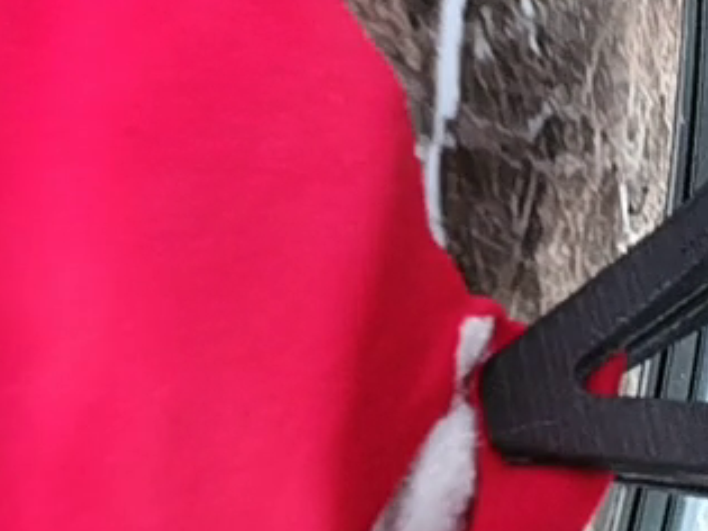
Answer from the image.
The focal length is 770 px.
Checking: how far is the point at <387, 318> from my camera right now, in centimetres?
Approximately 10.0 centimetres.
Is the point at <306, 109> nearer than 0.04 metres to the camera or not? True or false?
False
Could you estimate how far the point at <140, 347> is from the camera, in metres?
It's roughly 0.075 metres from the lens.
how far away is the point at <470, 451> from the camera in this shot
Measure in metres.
Estimated at 0.110 metres.
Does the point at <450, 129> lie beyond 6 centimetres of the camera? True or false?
True
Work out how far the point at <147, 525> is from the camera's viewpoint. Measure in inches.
About 2.9 inches from the camera.
